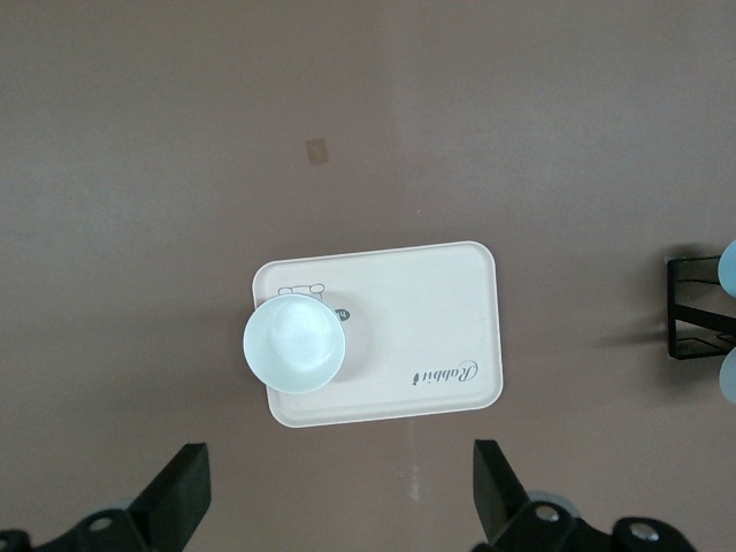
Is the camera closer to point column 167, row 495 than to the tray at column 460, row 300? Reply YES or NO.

YES.

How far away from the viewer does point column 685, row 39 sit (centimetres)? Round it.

Approx. 53 centimetres.

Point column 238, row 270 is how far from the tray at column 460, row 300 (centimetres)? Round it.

Approx. 28 centimetres.

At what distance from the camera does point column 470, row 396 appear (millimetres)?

Approx. 584 millimetres.

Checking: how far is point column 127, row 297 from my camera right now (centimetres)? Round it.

Approx. 57 centimetres.

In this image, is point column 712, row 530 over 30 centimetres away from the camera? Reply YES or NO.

YES.

